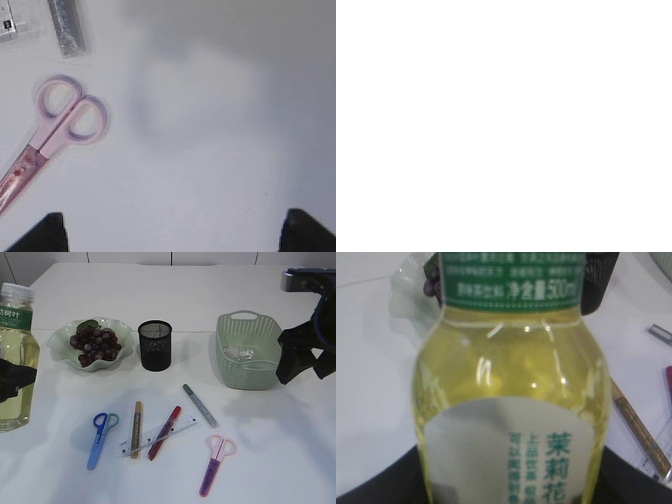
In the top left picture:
In this picture, how far from the camera is pixel [177, 25]? Answer in cm.
Answer: It's roughly 28.6 centimetres from the lens.
how far is pixel [191, 91] from pixel [40, 187] in real life
Answer in cm.
Answer: ~13.1 centimetres
Say the depth of pixel [191, 91]. Answer in cm.
Answer: Pixel [191, 91] sits about 29.1 centimetres away.
